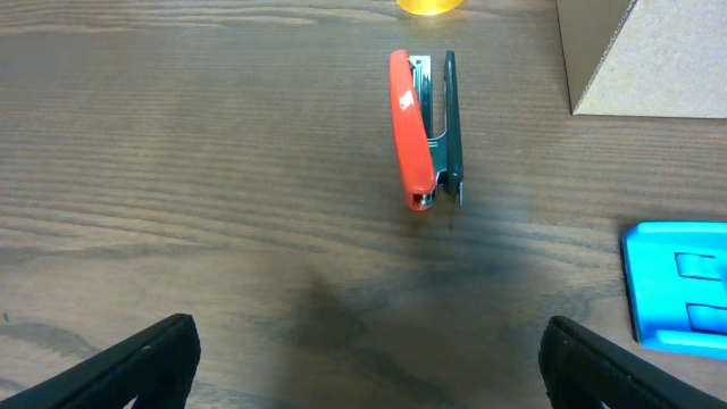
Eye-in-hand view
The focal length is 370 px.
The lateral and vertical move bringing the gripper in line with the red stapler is three centimetres right and two centimetres up.
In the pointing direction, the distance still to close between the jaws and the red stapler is ten centimetres.
